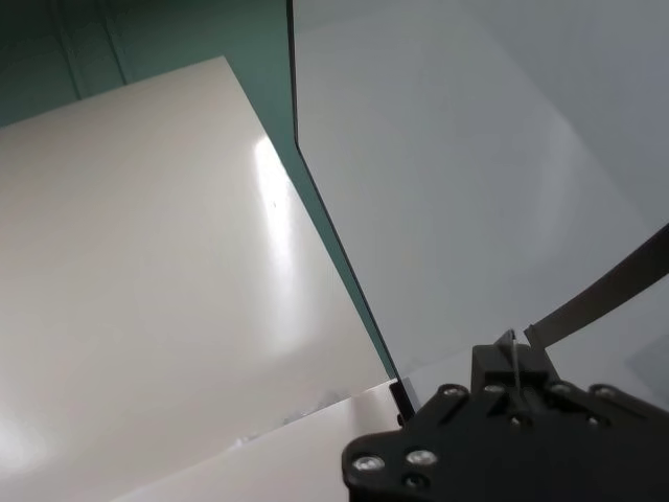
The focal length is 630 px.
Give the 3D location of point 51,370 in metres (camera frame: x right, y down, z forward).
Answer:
(-0.633, 0.241, 1.387)

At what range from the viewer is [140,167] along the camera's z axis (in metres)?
1.73

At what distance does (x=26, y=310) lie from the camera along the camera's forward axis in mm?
1481

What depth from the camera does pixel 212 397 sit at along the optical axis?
132.6cm

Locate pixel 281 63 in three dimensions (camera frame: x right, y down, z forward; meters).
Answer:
(-0.199, -0.634, 2.050)

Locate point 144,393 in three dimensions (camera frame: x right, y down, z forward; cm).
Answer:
(-41.9, 28.3, 134.2)

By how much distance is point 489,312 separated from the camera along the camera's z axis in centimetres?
49.0

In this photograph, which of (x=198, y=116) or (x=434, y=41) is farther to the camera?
(x=198, y=116)

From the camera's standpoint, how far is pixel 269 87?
6.604ft

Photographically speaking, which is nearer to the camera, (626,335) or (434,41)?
(626,335)

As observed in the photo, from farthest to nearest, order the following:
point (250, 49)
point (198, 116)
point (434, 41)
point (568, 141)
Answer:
point (250, 49) > point (198, 116) > point (434, 41) > point (568, 141)

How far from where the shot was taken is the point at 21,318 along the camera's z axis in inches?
57.87

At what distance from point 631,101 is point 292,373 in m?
1.16

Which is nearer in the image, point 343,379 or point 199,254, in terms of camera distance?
point 343,379

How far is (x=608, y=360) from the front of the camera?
35.2cm

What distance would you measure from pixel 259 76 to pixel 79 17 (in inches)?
23.67

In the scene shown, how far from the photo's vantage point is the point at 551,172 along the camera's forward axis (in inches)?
13.14

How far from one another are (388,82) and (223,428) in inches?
37.38

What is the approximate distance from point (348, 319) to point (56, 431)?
65.1 cm

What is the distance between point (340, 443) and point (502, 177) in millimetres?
847

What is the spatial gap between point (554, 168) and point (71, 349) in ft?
4.33

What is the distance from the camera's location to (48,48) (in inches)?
78.04

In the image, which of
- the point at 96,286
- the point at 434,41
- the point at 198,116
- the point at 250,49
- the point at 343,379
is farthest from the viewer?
the point at 250,49
